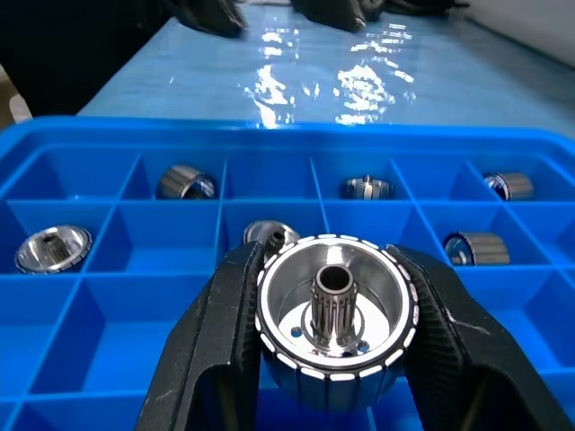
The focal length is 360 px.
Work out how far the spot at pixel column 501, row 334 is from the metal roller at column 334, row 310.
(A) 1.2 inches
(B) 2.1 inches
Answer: A
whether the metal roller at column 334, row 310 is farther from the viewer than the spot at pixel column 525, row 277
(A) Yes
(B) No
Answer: B
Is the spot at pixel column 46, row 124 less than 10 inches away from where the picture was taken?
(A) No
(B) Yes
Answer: B
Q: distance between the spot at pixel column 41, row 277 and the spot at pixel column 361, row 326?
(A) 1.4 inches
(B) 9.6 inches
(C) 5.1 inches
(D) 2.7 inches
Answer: C
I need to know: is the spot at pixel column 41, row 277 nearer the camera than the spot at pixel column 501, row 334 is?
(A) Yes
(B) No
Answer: B
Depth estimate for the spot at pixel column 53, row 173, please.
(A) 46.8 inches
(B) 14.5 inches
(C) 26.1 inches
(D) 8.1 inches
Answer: D
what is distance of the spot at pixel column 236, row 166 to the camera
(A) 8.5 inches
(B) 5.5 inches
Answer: A
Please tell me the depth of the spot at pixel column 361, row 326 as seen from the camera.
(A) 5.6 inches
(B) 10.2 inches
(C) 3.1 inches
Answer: C
